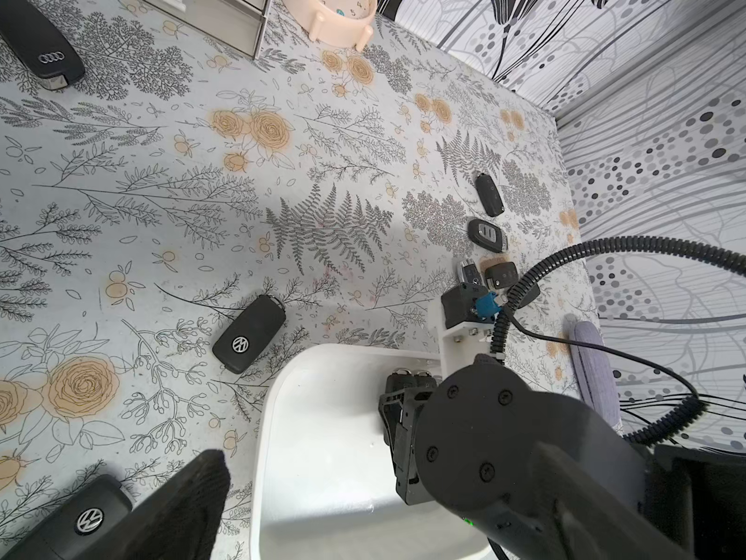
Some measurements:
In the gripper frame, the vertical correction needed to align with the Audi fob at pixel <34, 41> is 13.1 centimetres up.
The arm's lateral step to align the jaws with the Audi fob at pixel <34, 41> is 24.9 centimetres to the left.
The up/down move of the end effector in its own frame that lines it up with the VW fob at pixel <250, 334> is 7.0 centimetres down.
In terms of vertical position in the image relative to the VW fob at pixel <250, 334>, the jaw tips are further down.
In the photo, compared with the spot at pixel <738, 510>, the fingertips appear higher.
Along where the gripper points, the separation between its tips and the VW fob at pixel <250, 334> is 15.7 centimetres.
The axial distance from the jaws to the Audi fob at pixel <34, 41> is 21.8 centimetres.
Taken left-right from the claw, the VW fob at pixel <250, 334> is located 10.4 centimetres to the left.
